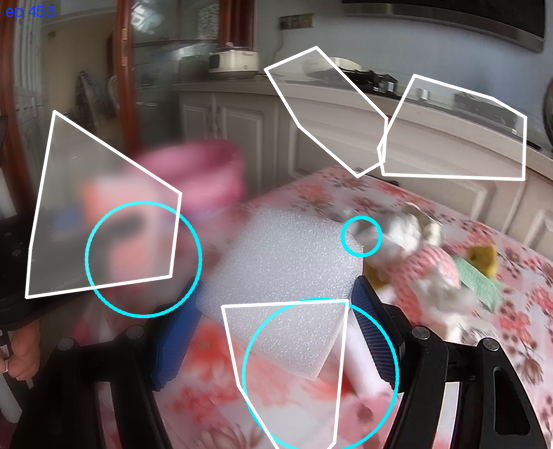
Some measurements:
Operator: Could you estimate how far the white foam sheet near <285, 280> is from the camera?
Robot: 0.115 meters
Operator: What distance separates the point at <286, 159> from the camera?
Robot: 0.842 meters
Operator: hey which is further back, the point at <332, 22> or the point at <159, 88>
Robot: The point at <159, 88>
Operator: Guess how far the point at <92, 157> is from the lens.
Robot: 2.663 meters
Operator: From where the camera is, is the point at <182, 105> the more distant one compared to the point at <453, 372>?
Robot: Yes
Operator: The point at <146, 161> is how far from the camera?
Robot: 0.515 meters
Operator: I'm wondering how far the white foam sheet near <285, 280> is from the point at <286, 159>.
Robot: 0.767 meters
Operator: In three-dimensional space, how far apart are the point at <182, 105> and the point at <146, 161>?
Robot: 0.887 meters
